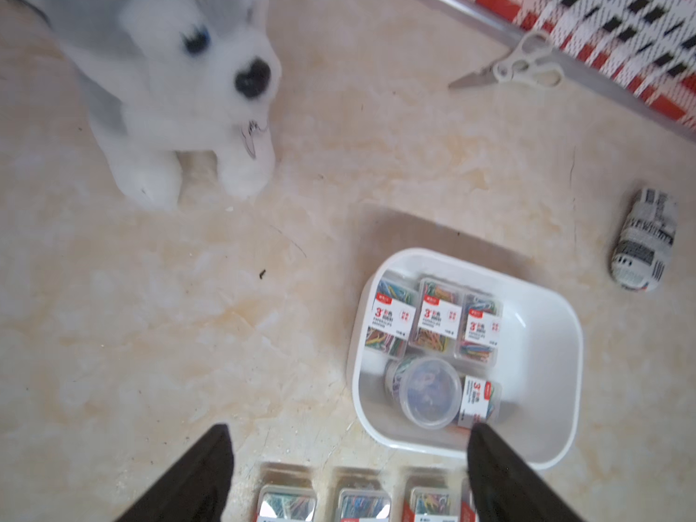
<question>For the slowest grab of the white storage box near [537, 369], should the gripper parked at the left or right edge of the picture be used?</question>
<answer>left</answer>
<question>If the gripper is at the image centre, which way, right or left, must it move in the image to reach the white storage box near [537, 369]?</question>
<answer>right</answer>
